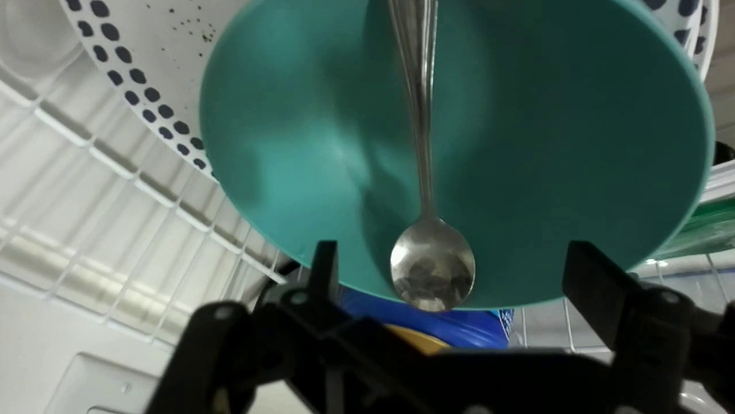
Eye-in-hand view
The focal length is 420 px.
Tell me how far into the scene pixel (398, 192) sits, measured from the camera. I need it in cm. 23.5
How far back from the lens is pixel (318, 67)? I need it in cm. 18.5
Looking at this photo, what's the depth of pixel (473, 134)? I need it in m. 0.212
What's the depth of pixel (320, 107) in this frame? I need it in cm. 20.2
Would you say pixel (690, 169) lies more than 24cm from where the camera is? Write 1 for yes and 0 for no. 0
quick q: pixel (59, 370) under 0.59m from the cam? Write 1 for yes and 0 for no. 1
